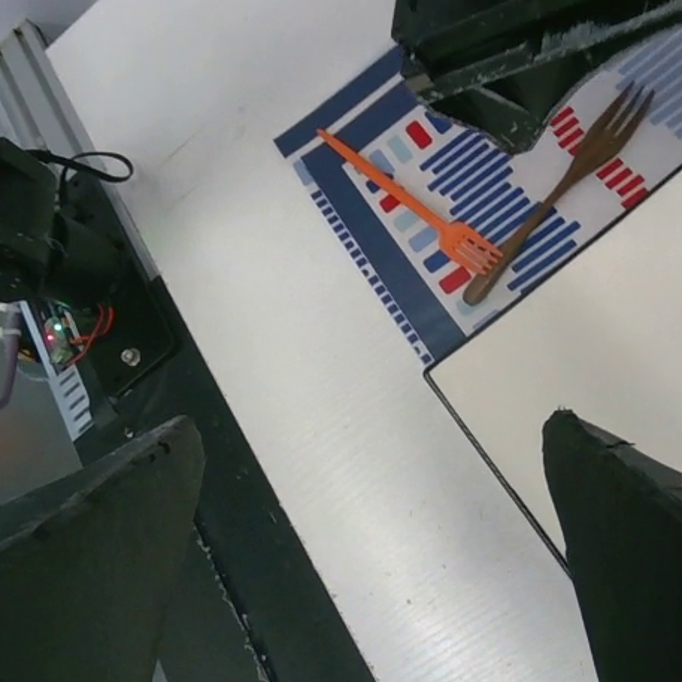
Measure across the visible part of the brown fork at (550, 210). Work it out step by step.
Actual size ≈ 16.1 cm
Opposite edges: (480, 301), (643, 90)
Apparent size = sqrt((643 - 480)^2 + (301 - 90)^2) = 267 px
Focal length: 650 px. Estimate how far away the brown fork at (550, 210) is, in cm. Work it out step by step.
Depth = focal length * actual size / apparent size = 650 * 16.1 / 267 = 39.2 cm
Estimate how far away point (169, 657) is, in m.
0.416
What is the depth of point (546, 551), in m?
0.353
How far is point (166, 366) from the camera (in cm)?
47.2
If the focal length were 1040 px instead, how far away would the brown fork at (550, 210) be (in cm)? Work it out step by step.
Depth = focal length * actual size / apparent size = 1040 * 16.1 / 267 = 62.7 cm
